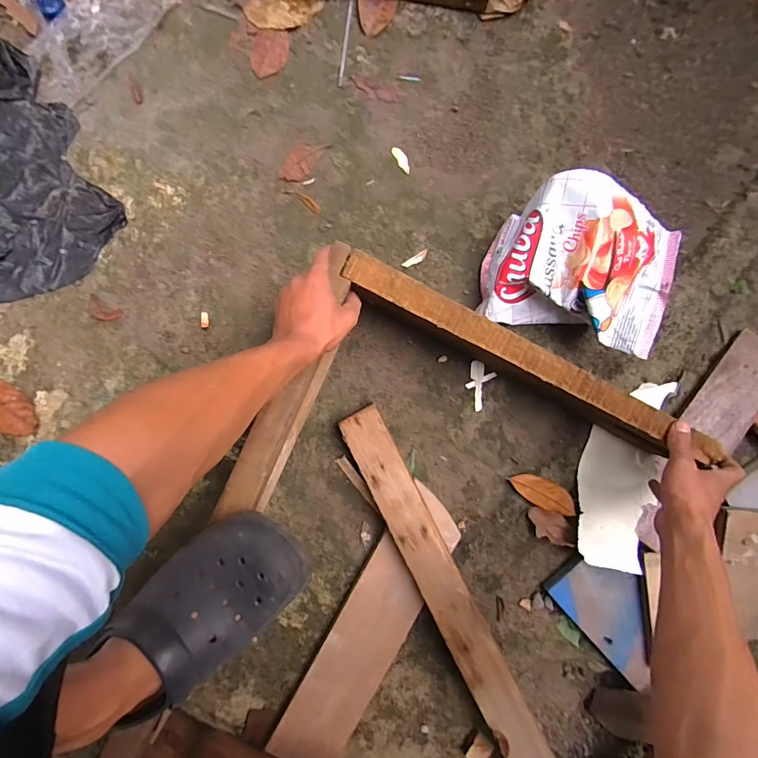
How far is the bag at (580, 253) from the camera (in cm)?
54.4
